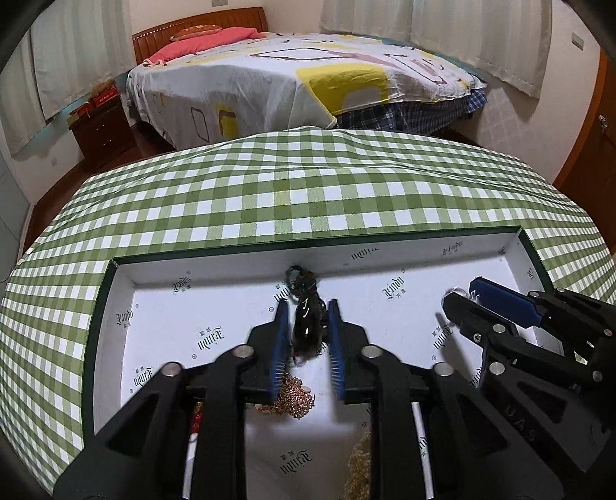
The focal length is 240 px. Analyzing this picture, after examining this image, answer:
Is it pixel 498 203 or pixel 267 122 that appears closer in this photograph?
pixel 498 203

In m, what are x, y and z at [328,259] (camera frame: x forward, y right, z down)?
(0.147, 0.012, 0.007)

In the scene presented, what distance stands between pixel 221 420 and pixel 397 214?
0.19m

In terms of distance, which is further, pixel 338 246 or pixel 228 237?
pixel 228 237

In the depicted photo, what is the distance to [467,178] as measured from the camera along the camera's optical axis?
256 mm

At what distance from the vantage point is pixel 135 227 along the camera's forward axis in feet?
0.61

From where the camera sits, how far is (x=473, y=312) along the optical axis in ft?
0.34

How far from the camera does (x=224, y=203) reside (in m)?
0.20

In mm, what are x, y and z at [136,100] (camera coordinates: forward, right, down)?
(1062, -1176, -1012)

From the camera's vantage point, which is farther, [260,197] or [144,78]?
[144,78]

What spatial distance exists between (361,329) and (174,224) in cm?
17.9

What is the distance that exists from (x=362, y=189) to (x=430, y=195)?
2.57 inches

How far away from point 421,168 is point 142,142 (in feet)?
6.40

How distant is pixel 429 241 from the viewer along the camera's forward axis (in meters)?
0.14

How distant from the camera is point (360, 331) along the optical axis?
94 mm

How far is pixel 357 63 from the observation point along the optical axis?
349mm

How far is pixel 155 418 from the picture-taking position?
0.139ft

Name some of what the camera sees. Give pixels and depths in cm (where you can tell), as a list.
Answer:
- dark beaded tassel ornament [306, 319]: 12.3 cm
- crumpled gold chain [295, 396]
